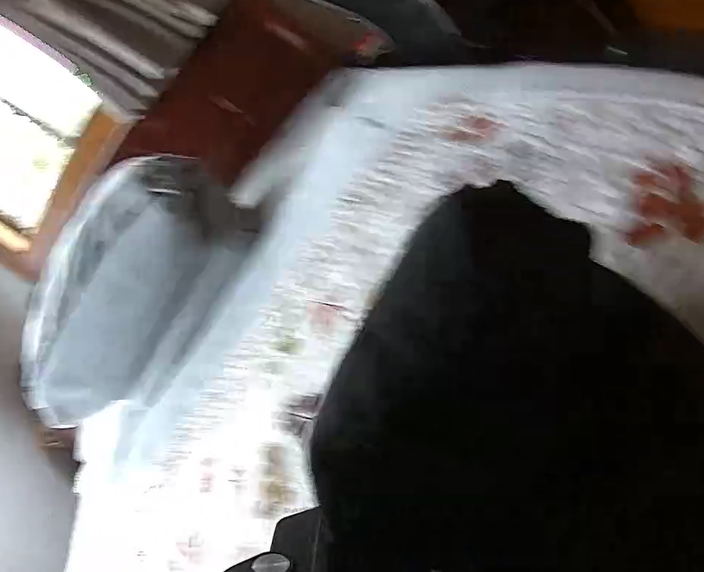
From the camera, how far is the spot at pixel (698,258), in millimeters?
196 mm
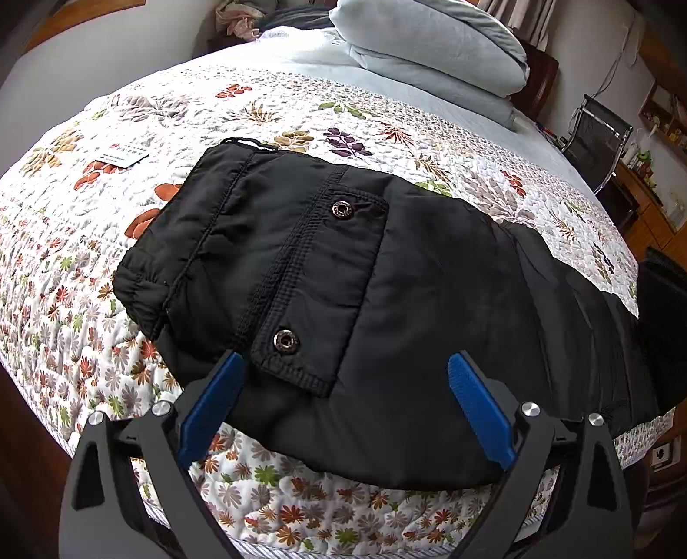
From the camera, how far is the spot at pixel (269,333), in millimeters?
120 mm
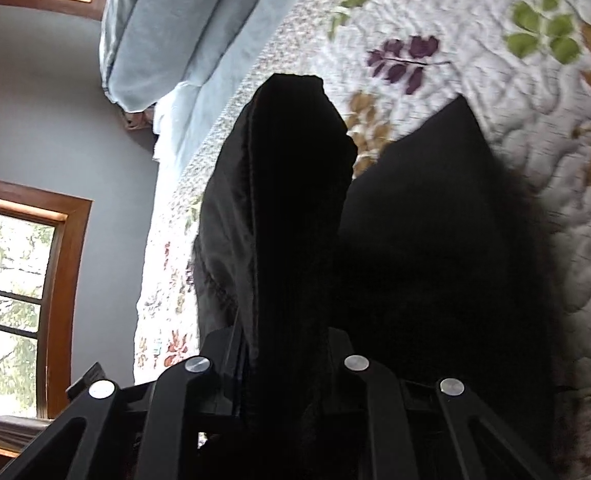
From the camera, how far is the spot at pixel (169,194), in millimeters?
1026 mm
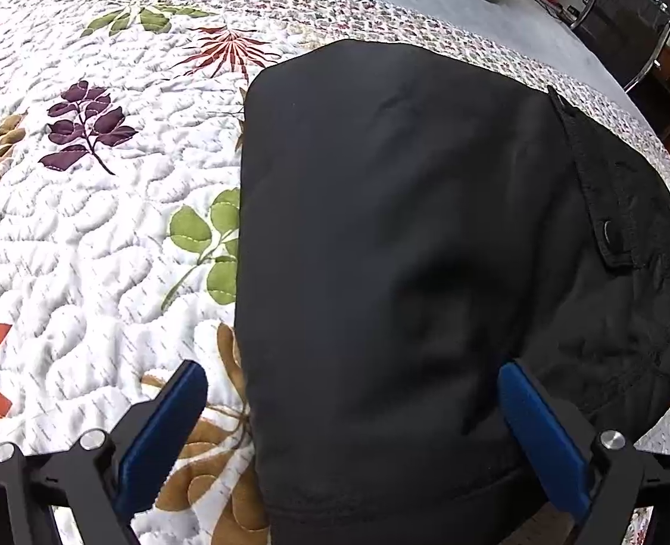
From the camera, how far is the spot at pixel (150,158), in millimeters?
184 mm
